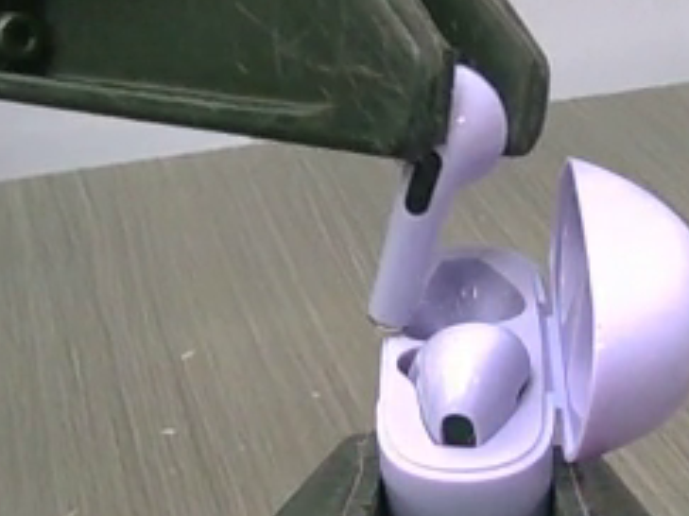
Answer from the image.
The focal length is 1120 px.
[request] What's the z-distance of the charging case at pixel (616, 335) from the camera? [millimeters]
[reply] about 119 millimeters
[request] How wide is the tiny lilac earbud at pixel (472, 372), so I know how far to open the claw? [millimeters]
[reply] about 13 millimeters
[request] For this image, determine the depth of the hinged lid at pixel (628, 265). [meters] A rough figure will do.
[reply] about 0.12 meters
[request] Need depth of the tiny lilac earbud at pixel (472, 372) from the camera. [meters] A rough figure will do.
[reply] about 0.12 meters
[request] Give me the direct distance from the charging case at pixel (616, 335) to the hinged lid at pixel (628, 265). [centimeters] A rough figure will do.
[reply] about 1 centimeter
